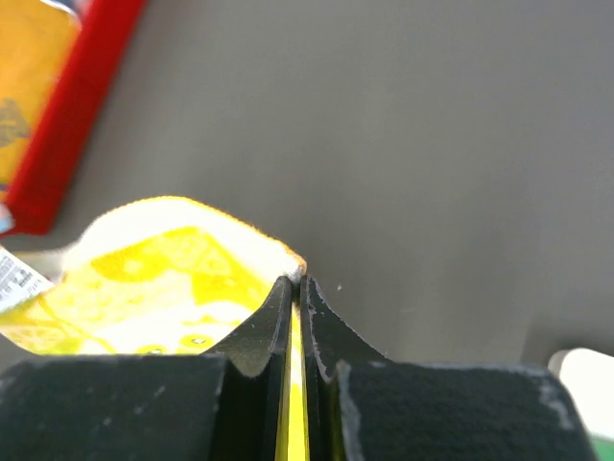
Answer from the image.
**Give me the depth of pixel (531, 162).**
38.8cm

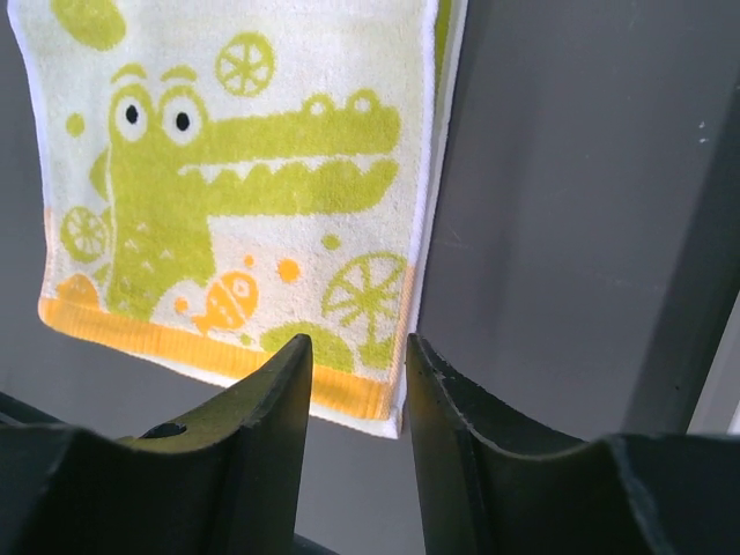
**Give me the depth of pixel (346, 433).**
23.6cm

